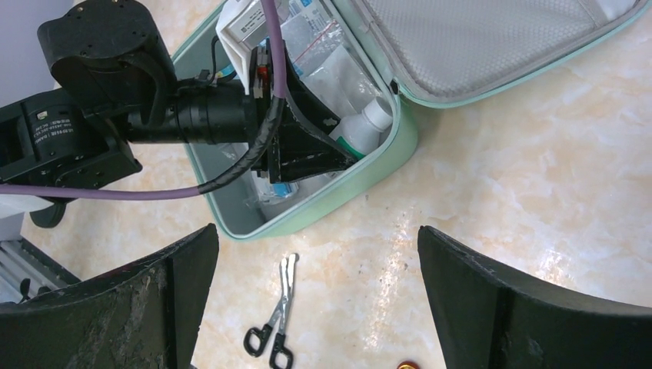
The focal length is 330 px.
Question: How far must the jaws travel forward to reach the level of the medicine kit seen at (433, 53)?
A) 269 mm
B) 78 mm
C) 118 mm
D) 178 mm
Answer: D) 178 mm

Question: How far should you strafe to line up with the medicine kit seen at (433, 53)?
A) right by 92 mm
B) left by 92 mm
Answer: A) right by 92 mm

